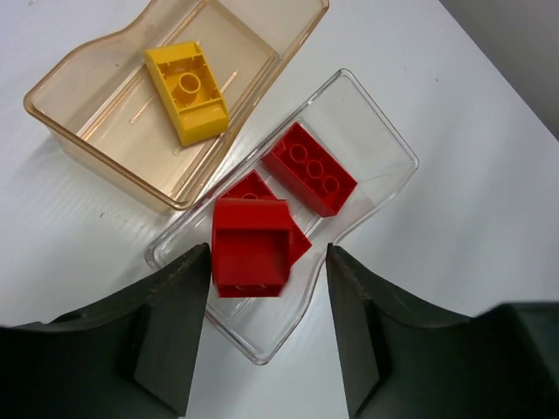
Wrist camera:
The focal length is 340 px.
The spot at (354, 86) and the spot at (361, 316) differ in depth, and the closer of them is the spot at (361, 316).
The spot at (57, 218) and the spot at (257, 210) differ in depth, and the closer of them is the spot at (257, 210).
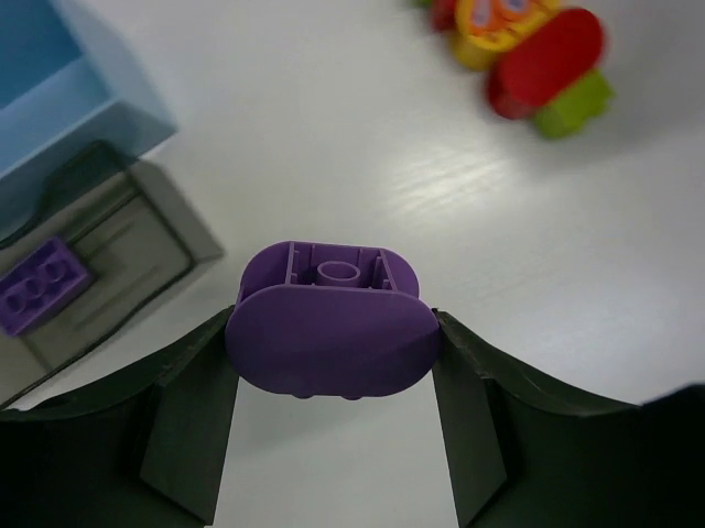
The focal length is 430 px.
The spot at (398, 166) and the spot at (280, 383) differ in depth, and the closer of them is the spot at (280, 383).
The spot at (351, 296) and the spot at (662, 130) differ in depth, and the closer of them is the spot at (351, 296).
